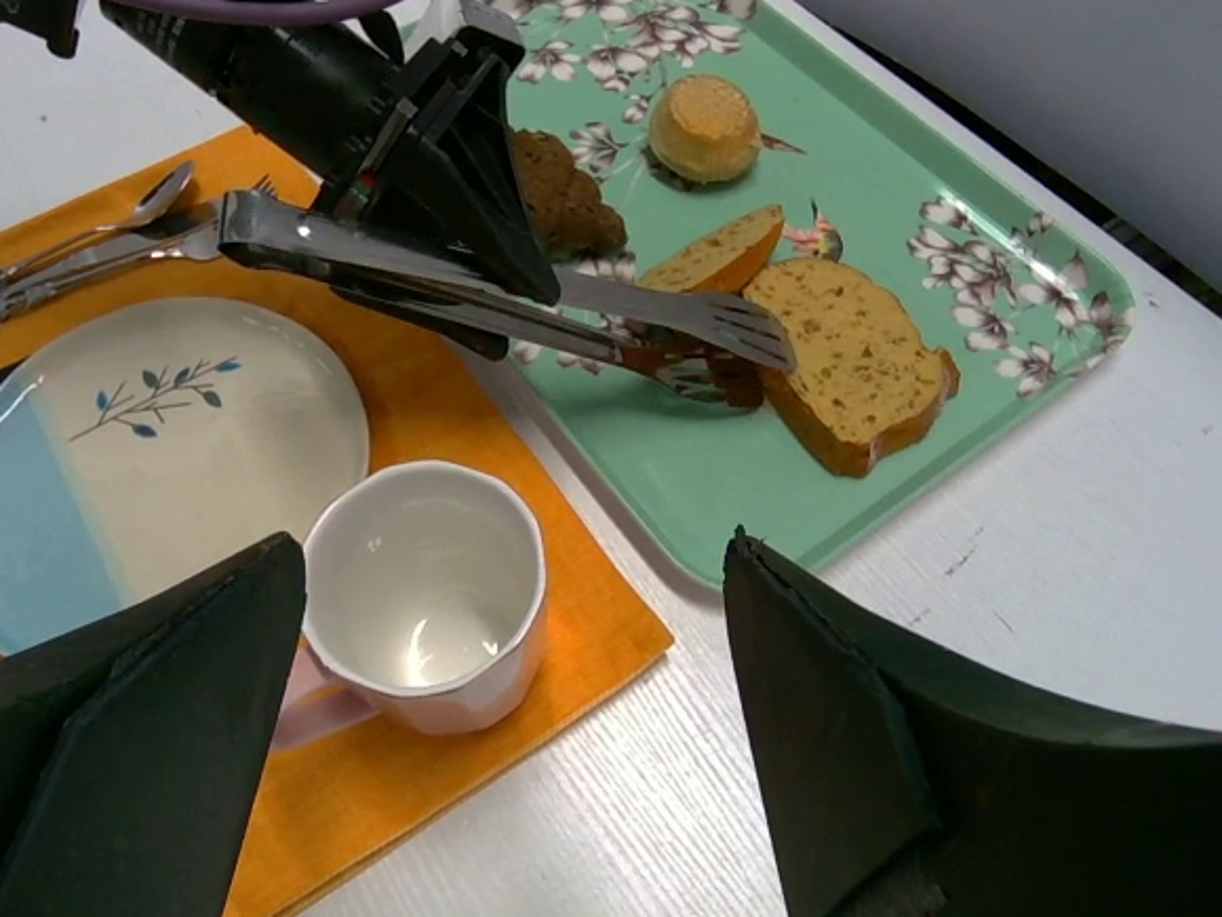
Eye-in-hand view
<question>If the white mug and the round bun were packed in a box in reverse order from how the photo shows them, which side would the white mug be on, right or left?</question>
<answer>right</answer>
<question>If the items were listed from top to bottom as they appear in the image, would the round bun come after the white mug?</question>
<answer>no</answer>
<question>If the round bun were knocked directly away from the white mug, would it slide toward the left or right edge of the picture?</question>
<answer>right</answer>
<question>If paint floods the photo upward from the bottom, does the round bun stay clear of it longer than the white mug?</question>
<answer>yes</answer>
